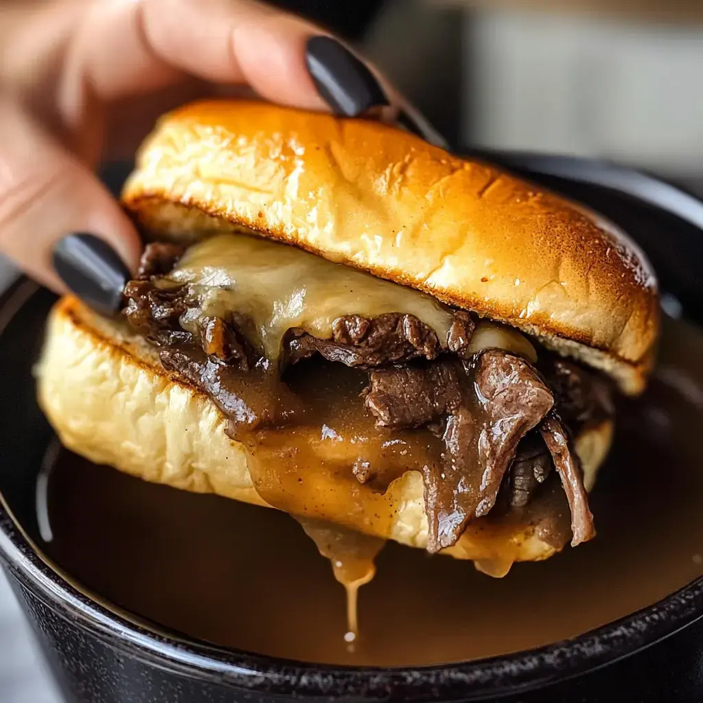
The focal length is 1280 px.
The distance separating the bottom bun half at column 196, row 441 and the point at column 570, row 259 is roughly 3 inches.
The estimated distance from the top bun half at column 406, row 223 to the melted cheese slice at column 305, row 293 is 1 inch.
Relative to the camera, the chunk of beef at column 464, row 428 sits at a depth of 10 inches.
